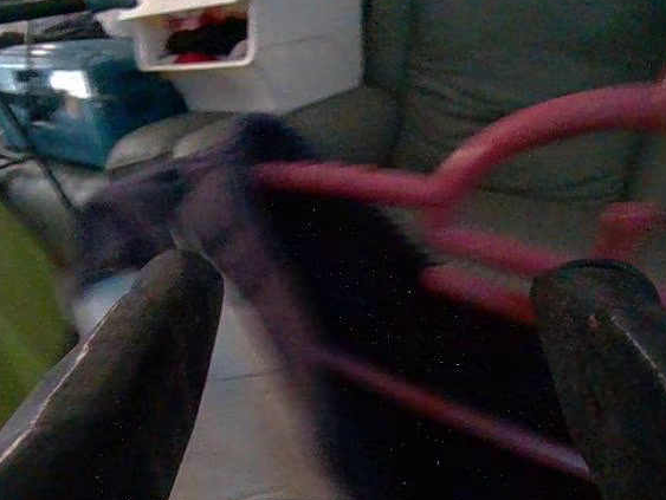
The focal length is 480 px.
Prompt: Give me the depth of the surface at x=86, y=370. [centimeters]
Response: Somewhere near 6.0 centimeters.

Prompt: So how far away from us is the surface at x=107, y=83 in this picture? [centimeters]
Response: Its depth is about 95.7 centimeters.

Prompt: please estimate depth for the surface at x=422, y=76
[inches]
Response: 40.1 inches from the camera.

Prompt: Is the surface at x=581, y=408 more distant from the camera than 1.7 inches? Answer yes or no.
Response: Yes

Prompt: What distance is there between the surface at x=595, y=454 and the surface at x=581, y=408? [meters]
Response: Just about 0.007 meters.

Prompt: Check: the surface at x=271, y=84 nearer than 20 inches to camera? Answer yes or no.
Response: No

